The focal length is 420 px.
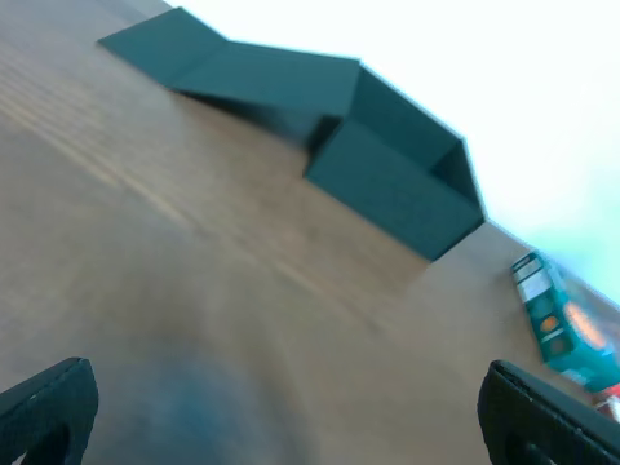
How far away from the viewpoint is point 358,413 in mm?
291

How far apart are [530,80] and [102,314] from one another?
0.590m

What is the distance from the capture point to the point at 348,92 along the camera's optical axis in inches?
17.35

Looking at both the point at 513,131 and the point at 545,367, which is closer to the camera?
the point at 545,367

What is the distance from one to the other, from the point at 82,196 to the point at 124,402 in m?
0.141

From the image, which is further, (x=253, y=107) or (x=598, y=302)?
(x=598, y=302)

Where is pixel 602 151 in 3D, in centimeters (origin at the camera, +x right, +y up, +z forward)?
(41.5, 11.5, 61.8)

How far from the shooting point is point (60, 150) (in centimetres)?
28.7

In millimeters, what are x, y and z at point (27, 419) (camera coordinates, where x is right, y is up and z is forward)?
(-49, -32, 69)

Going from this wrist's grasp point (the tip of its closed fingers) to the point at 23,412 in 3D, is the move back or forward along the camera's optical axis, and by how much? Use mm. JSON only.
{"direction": "back", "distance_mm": 27}

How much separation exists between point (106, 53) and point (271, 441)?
373 millimetres

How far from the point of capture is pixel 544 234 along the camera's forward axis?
70.1 cm

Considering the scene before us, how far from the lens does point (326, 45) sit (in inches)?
22.64

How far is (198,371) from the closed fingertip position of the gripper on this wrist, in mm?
166

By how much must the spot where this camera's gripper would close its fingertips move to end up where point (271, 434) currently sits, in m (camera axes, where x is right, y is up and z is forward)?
(-0.016, -0.085, 0.150)

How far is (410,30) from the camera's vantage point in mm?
554

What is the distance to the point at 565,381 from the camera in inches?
19.08

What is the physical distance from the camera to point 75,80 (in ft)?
1.124

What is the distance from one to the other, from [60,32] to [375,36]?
377mm

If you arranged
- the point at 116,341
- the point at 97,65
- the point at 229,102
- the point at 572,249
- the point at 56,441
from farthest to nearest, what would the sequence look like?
the point at 572,249
the point at 229,102
the point at 97,65
the point at 116,341
the point at 56,441

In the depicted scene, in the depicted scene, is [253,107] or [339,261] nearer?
[339,261]

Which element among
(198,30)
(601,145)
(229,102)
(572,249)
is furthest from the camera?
(572,249)

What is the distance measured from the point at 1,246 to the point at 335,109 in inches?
11.74

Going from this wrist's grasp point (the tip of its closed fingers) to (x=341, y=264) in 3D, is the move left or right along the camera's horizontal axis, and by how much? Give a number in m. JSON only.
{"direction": "right", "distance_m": 0.035}

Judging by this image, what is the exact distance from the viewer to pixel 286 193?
41.2 centimetres

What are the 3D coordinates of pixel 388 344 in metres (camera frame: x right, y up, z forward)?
(0.065, -0.094, 0.356)

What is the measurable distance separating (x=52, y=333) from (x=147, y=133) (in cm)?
19.9
